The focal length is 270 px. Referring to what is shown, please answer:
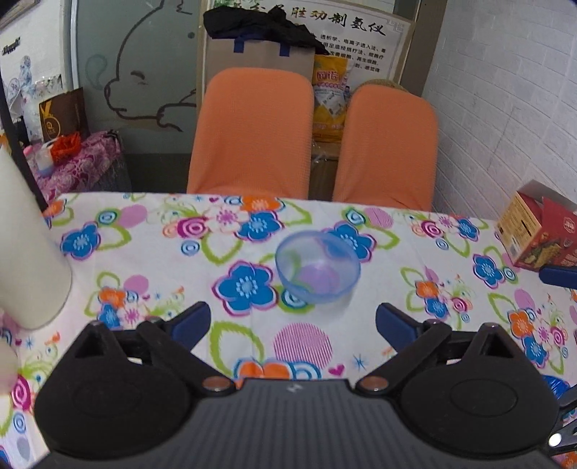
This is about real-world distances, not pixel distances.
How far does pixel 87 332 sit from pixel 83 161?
1277 mm

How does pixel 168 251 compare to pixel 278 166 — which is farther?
pixel 278 166

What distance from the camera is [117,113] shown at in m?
1.10

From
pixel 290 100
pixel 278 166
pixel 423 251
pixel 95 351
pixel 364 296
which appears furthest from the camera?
pixel 278 166

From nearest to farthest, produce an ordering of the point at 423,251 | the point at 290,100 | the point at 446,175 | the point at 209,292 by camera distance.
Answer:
the point at 209,292 → the point at 423,251 → the point at 290,100 → the point at 446,175

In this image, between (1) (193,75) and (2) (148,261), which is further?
(1) (193,75)

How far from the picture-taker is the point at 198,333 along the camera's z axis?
122mm

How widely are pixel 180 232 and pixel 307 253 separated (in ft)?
0.61

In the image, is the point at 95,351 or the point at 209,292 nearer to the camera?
the point at 95,351

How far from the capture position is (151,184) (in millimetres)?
1433

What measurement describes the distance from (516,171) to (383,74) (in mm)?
801

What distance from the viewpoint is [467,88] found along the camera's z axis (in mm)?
786

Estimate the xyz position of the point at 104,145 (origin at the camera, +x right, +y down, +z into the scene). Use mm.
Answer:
(-962, -467, 1015)

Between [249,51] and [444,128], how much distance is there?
0.87m

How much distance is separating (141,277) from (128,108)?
130.6 cm

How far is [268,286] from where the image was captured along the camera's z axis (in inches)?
12.83

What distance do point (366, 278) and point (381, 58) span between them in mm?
1160

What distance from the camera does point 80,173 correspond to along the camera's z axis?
33.69 inches

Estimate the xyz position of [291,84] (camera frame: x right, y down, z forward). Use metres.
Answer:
(-0.021, -0.458, 0.699)

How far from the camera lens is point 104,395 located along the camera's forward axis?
0.04 meters

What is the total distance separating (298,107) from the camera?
2.368 ft

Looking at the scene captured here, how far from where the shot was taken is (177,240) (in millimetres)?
356

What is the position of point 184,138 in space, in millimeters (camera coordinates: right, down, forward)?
(-618, -548, 1291)
